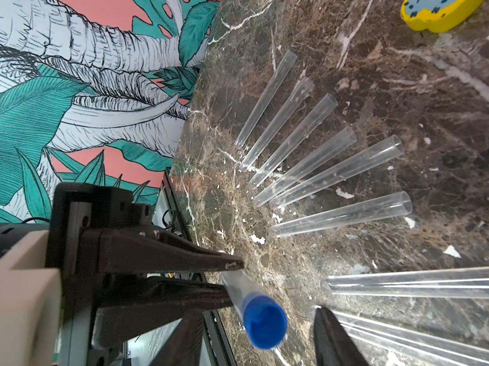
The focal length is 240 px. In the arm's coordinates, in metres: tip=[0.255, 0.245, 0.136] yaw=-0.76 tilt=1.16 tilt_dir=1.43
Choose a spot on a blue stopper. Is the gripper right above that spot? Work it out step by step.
Blue stopper: at (265, 322)
Going straight down, the gripper lands at: (255, 320)
Offset right in the picture: about 0.006 m
Offset up in the picture: about 0.000 m
Picture right, in the arm's axes = (cos(yaw), sin(yaw)) = (cos(-0.76), sin(-0.76)) = (0.725, -0.689)
Picture up, in the arm's axes = (-sin(yaw), cos(yaw)) = (0.689, 0.725)
Move = offset right * picture right + offset up * picture up = 0.006 * (0.725, -0.689) + 0.000 * (0.689, 0.725) = (0.004, -0.004) m
Goal = tip + move = (0.255, 0.245) + (0.004, -0.004) = (0.259, 0.241) m
Distance to move = sqrt(0.004^2 + (-0.004)^2) = 0.006 m
Lined up (within 0.02 m)? 0.006 < 0.02, so yes
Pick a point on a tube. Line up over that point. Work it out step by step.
Tube: at (392, 205)
Going straight down, the gripper lands at: (255, 320)
Offset right in the picture: about 0.008 m
Offset up in the picture: about 0.064 m
Picture right, in the arm's axes = (cos(yaw), sin(yaw)) = (cos(-0.76), sin(-0.76)) = (0.725, -0.689)
Picture up, in the arm's axes = (-sin(yaw), cos(yaw)) = (0.689, 0.725)
Move = offset right * picture right + offset up * picture up = 0.008 * (0.725, -0.689) + 0.064 * (0.689, 0.725) = (0.050, 0.041) m
Goal = tip + move = (0.255, 0.245) + (0.050, 0.041) = (0.305, 0.286) m
Distance to move = sqrt(0.050^2 + 0.041^2) = 0.065 m
Lined up before the move (within 0.02 m)? 0.065 >= 0.02, so no
